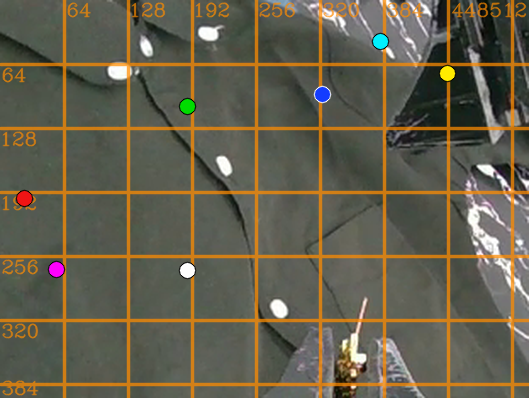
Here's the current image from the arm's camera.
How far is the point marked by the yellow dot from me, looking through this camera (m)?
approximately 0.361 metres

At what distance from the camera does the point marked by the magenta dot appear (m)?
approximately 0.307 metres

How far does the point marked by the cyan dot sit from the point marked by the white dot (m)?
approximately 0.369 metres

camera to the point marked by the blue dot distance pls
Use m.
approximately 0.519 metres

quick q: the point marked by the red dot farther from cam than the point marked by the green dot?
no

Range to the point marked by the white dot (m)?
approximately 0.348 metres

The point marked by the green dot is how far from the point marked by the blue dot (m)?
approximately 0.153 metres

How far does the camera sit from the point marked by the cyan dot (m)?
approximately 0.632 metres

